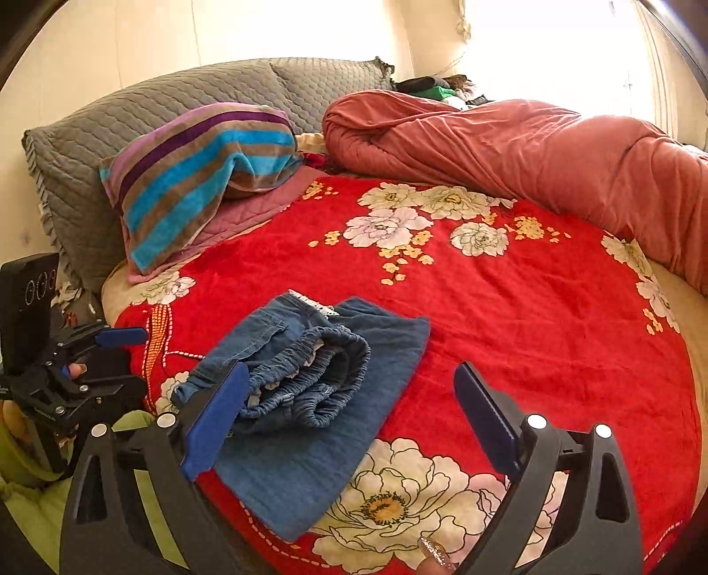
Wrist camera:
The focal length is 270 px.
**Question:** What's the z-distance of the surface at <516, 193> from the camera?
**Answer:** Around 50.0 cm.

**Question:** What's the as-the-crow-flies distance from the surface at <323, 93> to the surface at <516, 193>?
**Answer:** About 113.8 cm apart.

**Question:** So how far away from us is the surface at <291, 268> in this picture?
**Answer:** I'd say 44.1 cm.

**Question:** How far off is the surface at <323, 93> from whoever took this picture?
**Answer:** 112.9 cm, roughly.

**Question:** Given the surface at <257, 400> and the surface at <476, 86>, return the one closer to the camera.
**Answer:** It looks like the surface at <257, 400> is nearer.

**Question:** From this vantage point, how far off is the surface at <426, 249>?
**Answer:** 41.8 cm or so.

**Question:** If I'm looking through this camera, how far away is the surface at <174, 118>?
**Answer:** 64.3 cm.

